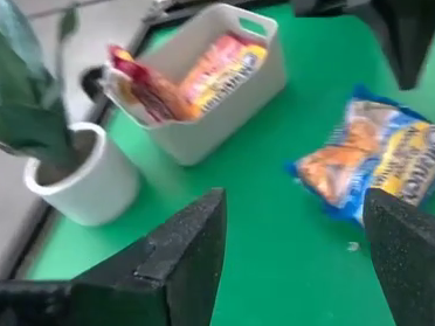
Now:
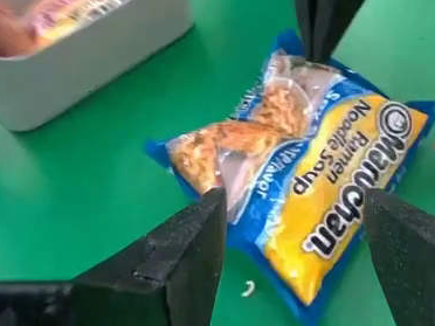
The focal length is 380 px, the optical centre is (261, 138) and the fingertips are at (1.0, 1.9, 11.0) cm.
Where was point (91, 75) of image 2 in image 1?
[229, 125]
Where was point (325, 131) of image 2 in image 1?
[391, 148]
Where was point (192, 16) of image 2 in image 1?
[287, 77]
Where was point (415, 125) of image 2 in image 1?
out of view
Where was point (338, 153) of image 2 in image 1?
[400, 160]
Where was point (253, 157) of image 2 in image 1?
[347, 167]
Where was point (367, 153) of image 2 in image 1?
[419, 159]
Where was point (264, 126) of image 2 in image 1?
[352, 148]
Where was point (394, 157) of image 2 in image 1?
out of view
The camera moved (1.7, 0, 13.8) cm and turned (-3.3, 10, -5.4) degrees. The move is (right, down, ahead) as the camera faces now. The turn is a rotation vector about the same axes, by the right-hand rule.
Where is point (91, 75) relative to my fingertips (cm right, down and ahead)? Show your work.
Match in image 1: (229, 125)
Lens distortion: small
Corrected for the turn = (229, 125) rotated by (3.3, -10, 5.4) degrees = (163, 96)
Shift in x = 163 - 91 = 72 px
Pixels from centre = 163 - 261 = -98 px
Depth = (focal length × move right - pixels from centre × move ahead) / shift = (380 × 1.7 - (-98) × 13.8) / 72 = (646 - (-1352.4)) / 72 = 1998.4 / 72 = 27.8 cm
Right of the camera = (x - centre x) × depth / focal length = (91 - 261) × 27.8 / 380 = -12.4 cm
Down from the camera = (y - centre y) × depth / focal length = (75 - 138) × 27.8 / 380 = -4.6 cm
Offset = (right, down, depth) - fingertips = (-12.4, -4.6, 27.8) - (1.0, 1.9, 11.0) = (-13.4, -6.5, 16.8) cm
Is that point where the fingertips would close? no
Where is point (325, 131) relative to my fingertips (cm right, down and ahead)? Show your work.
Match in image 1: (391, 148)
Lens distortion: small
Corrected for the turn = (391, 148) rotated by (3.3, -10, 5.4) degrees = (320, 135)
Shift in x = 320 - 325 = -5 px, too small to triangulate
Depth ≈ 19.1 cm
Right of the camera = (x - centre x) × depth / focal length = (325 - 261) × 19.1 / 380 = 3.2 cm
Down from the camera = (y - centre y) × depth / focal length = (131 - 138) × 19.1 / 380 = -0.4 cm
Offset = (right, down, depth) - fingertips = (3.2, -0.4, 19.1) - (1.0, 1.9, 11.0) = (2.2, -2.3, 8.1) cm
Is that point where the fingertips would close? no
